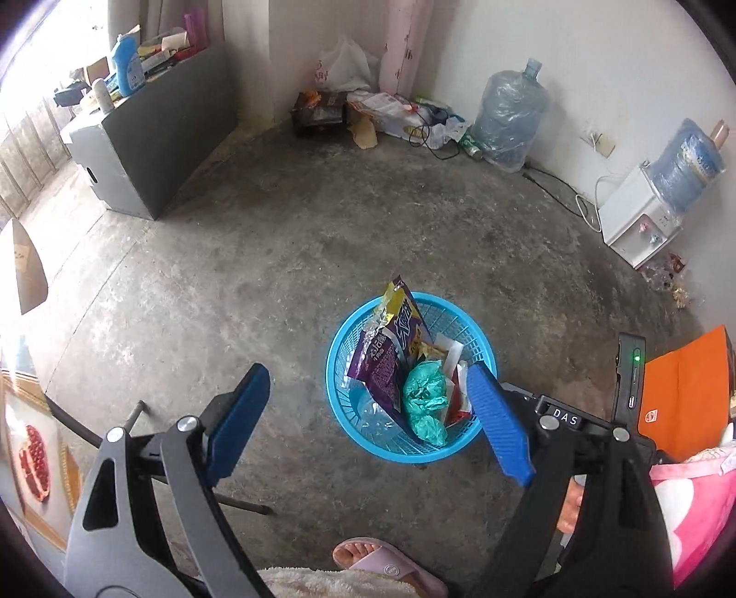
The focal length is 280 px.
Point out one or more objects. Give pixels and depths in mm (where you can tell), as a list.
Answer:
- purple snack bag [387, 354]: 340 mm
- dispenser [644, 216]
- blue plastic basket [405, 457]: 323 mm
- crumpled green plastic bag [426, 400]: 334 mm
- water jug [511, 115]
- grey cabinet [152, 138]: 537 mm

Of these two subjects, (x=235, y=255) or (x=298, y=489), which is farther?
(x=235, y=255)

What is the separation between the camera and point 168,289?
1.973 ft

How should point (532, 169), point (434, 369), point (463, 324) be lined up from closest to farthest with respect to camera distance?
point (434, 369), point (463, 324), point (532, 169)

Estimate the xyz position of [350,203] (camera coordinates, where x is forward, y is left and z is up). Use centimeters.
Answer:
(78.7, 5.7, 25.8)

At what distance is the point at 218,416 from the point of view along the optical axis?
73 mm

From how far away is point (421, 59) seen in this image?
37.75 inches

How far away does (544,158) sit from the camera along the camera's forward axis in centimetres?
103.8

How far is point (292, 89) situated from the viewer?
34.75 inches

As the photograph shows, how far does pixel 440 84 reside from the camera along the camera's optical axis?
3.388ft

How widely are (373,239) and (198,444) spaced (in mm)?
701

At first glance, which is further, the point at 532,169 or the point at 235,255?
the point at 532,169

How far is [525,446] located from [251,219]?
0.80 m

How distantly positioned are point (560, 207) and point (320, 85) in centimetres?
111.7

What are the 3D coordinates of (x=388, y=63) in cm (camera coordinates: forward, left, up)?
(90.2, -7.6, 97.0)

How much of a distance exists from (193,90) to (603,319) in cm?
157.1

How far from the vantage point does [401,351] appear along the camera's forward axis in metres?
0.36

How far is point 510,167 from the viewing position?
983mm
